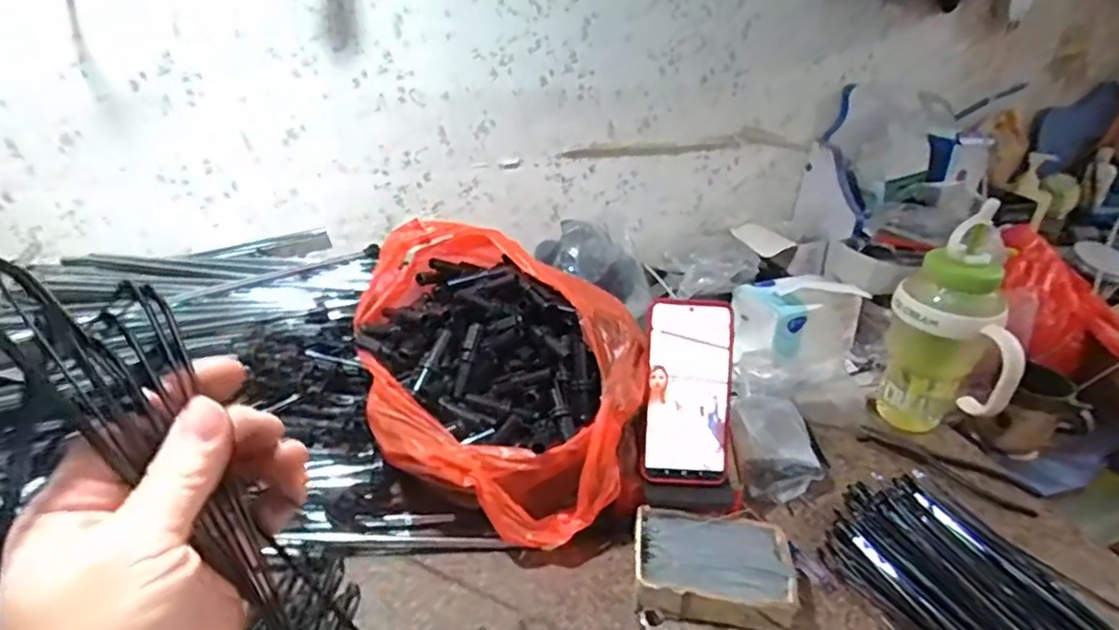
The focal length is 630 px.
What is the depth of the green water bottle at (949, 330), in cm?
69.3
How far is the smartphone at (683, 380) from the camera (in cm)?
56.8
